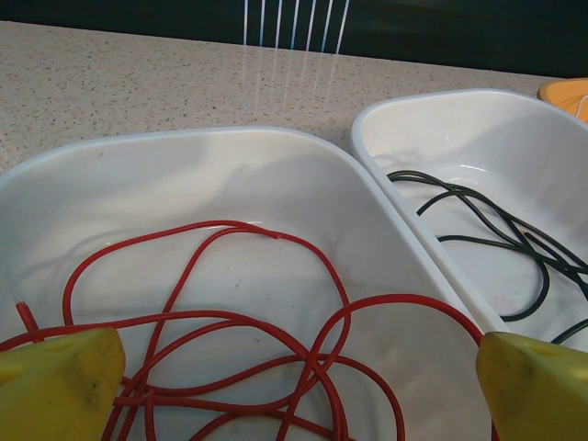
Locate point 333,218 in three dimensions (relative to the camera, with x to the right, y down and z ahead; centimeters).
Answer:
(2.1, -0.1, 19.4)

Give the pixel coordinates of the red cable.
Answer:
[229, 223]

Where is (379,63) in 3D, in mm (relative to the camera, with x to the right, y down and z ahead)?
(101, -184, 420)

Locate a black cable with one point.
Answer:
[468,241]

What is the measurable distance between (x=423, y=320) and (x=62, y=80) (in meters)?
0.346

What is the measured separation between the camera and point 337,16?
0.400m

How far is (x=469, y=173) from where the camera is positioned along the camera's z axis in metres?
0.276

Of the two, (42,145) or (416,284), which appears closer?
(416,284)

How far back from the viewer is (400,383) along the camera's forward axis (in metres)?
0.155

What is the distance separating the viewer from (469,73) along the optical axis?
438mm

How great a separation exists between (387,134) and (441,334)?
0.464 feet

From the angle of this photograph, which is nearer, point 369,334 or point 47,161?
point 47,161

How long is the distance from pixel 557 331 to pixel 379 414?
0.387 feet

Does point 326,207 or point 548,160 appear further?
point 548,160

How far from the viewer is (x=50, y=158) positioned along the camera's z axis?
150mm

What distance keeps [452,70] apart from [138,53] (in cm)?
36.3

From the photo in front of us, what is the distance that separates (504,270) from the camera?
22.0cm

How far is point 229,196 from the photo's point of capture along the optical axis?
20.4 cm

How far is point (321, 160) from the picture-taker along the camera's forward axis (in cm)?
18.5
